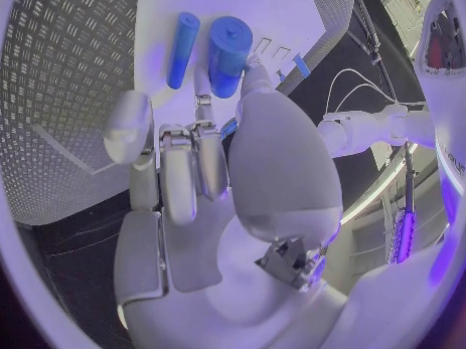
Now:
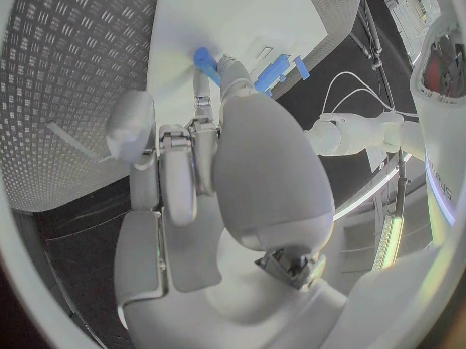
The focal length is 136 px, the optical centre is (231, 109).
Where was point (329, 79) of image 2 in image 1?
[330, 78]
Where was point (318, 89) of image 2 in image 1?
[320, 89]
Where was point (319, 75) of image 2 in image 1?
[320, 75]
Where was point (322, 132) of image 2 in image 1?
[327, 132]
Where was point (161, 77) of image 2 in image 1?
[151, 82]
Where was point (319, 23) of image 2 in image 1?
[317, 17]
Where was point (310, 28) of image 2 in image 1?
[309, 23]
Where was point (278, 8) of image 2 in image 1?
out of view
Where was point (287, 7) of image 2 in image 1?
out of view
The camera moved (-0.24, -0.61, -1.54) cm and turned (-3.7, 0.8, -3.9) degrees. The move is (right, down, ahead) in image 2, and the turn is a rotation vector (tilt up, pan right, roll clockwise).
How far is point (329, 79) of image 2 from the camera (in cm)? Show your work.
In image 1: (330, 78)
Lens distortion: too large to triangulate
Depth by eye ~ 65.6 cm
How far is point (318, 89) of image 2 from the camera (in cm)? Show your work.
In image 1: (320, 89)
Lens distortion: too large to triangulate
Depth by eye ~ 71.1 cm
